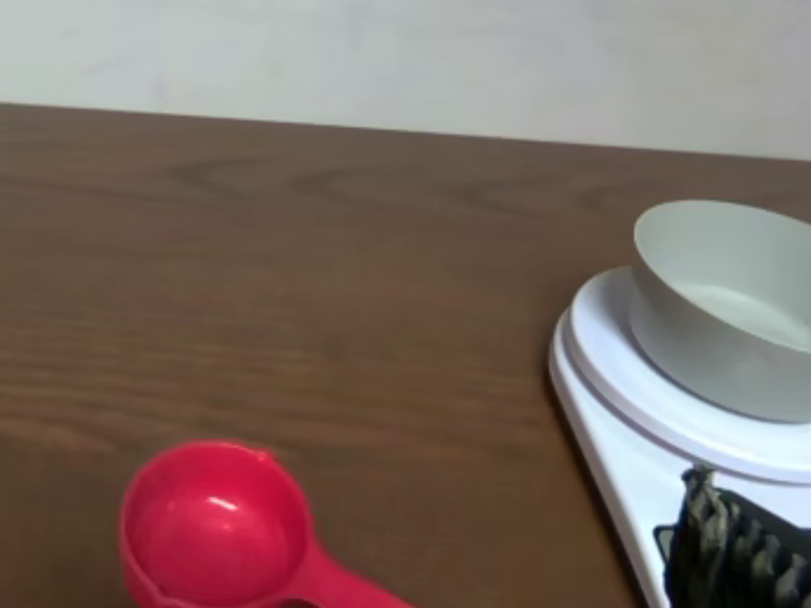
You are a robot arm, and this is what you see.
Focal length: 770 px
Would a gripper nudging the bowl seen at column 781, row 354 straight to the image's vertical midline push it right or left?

Left.

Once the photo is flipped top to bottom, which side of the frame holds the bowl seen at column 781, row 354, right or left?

Right.

